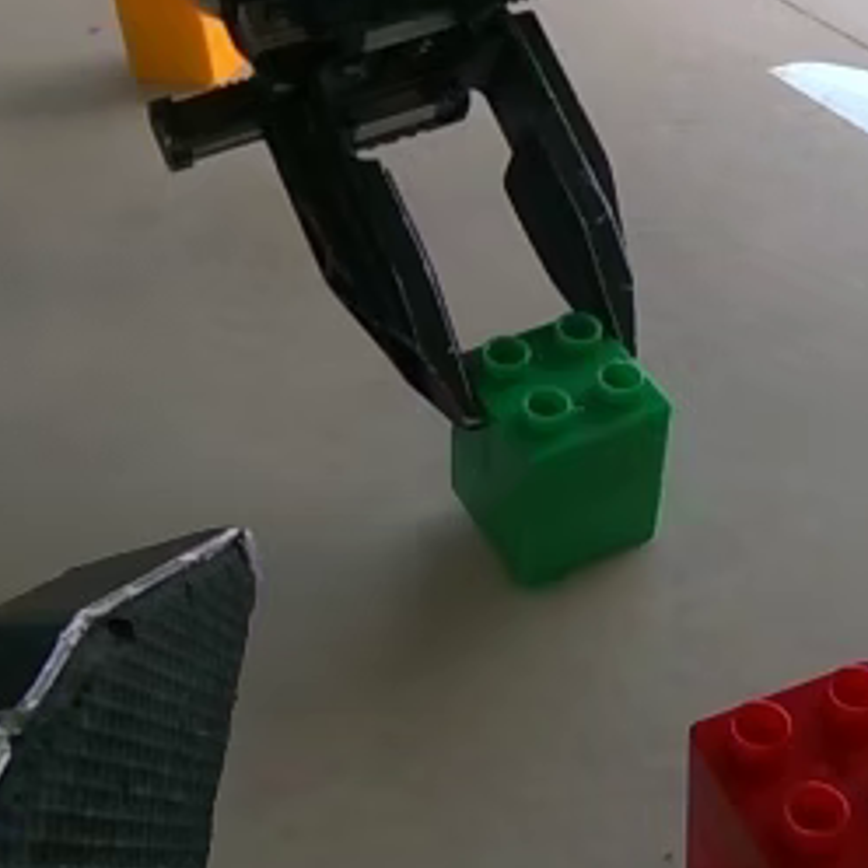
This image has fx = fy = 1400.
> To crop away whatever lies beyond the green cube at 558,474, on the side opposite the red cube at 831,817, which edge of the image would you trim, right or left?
left
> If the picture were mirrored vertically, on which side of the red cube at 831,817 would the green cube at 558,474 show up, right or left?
left
